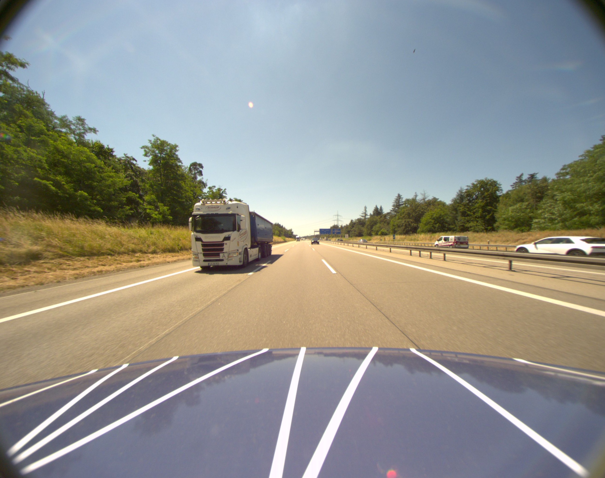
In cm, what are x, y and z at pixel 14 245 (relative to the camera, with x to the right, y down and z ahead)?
(-1315, 17, 966)

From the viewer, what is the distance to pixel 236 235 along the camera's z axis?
10825mm

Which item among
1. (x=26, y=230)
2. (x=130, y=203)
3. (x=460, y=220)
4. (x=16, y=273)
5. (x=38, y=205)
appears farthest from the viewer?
(x=460, y=220)

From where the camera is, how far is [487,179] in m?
57.7

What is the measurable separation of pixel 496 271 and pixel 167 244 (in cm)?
2300

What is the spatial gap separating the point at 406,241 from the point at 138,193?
202 ft

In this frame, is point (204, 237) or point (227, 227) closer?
point (204, 237)

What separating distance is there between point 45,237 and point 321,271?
1429 centimetres

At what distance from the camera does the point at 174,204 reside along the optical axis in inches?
1266

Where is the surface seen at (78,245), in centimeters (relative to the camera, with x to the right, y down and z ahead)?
(-1260, 23, 1187)

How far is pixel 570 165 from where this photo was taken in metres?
31.4

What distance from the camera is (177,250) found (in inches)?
793

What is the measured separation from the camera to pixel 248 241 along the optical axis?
41.9ft

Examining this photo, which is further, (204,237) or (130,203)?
(130,203)

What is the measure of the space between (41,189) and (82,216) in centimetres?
312

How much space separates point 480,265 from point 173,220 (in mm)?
35830

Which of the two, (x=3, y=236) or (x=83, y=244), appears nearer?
(x=3, y=236)

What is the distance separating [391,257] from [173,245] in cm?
1930

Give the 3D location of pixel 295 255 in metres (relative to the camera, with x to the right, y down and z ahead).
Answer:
(-0.81, 1.35, 20.89)

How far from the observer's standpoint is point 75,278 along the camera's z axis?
31.6 feet

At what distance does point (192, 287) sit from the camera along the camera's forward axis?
7731mm

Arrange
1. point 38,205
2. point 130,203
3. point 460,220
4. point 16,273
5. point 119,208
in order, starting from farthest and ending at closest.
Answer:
point 460,220 → point 130,203 → point 119,208 → point 38,205 → point 16,273

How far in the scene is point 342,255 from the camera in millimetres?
19638
